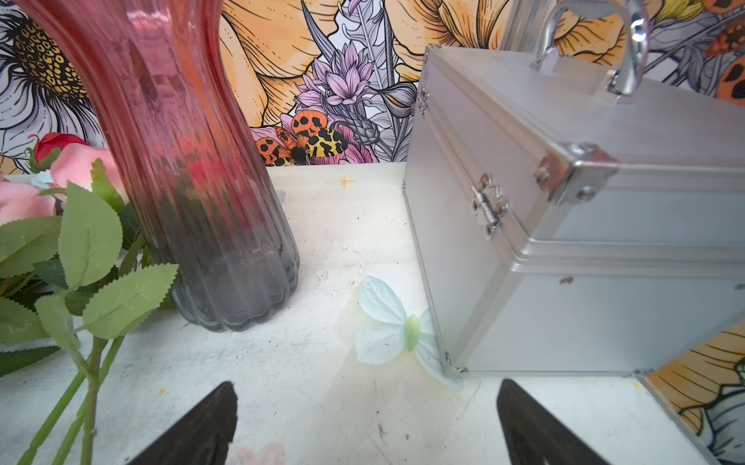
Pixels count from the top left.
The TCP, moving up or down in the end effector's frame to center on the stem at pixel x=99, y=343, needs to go 4.3 cm down.
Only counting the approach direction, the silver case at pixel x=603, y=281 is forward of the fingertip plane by 4.2 cm.
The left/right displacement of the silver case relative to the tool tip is 11.3 cm to the right.
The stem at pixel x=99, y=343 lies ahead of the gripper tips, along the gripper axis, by 6.1 cm.
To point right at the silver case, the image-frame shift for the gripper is up.
